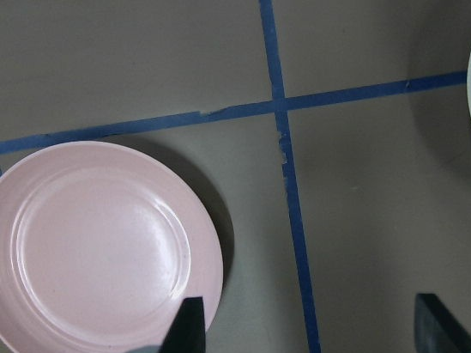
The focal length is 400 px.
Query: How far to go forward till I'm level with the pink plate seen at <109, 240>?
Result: 15.9 cm
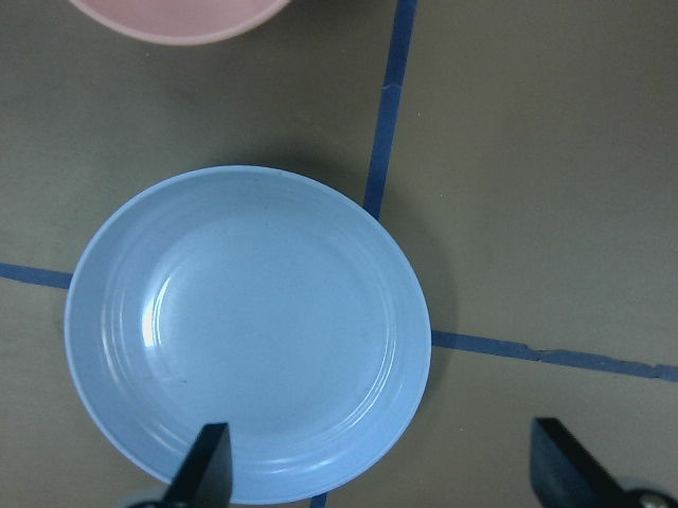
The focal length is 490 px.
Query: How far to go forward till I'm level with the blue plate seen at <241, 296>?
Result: 12.4 cm
